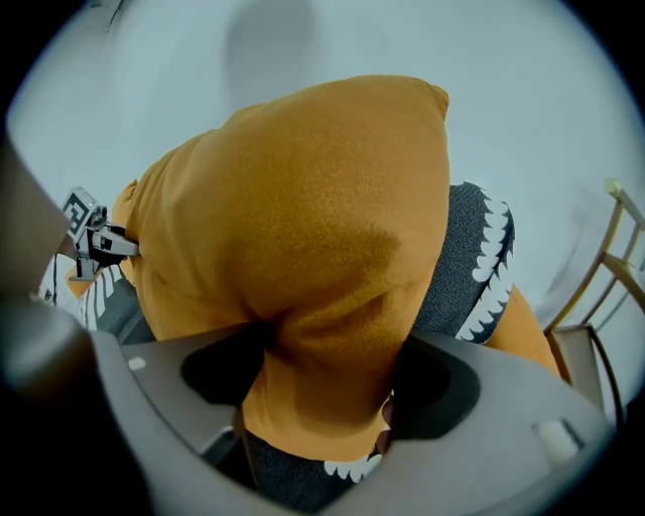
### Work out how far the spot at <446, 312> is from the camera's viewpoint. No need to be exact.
The camera is 167 mm from the spot at <446, 312>.

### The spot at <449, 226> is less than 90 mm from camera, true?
no

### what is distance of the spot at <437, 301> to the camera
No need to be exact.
Its depth is about 169 mm.

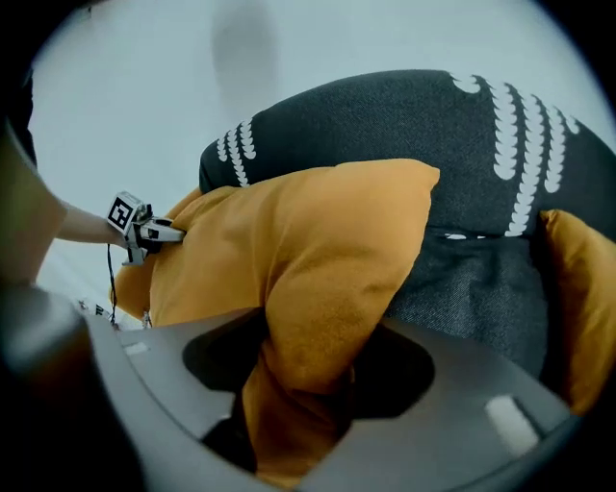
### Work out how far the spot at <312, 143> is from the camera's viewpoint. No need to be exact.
The camera is 252 mm from the spot at <312, 143>.

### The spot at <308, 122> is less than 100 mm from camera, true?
no

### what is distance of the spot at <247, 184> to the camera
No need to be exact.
Its depth is about 391 mm.

